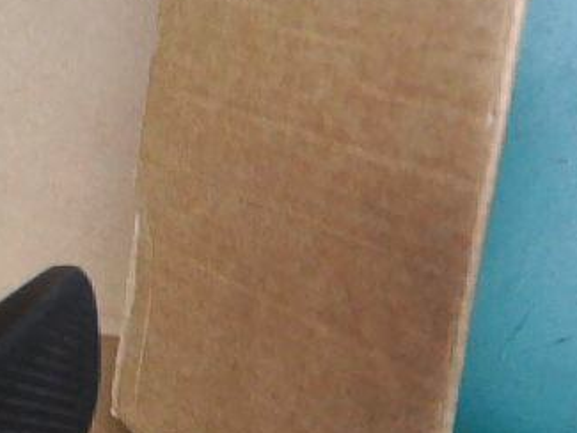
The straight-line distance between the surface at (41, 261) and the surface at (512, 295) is 14.4 cm.
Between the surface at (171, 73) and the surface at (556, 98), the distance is 11.6 cm.
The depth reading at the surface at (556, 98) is 25.1 cm.
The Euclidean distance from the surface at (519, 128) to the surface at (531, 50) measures 2.3 cm.
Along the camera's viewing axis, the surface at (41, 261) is 28.3 cm out.
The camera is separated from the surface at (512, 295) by 26.5 cm.
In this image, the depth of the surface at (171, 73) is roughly 20.3 cm.
